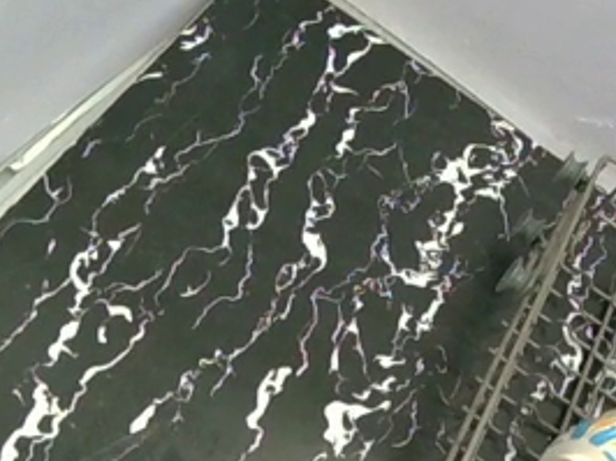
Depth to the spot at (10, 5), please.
56.2 cm
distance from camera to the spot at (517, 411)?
66.0 cm
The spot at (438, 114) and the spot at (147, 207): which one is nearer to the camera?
the spot at (147, 207)
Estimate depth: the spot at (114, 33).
69.3 cm
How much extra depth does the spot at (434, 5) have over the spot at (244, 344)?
19.0 cm
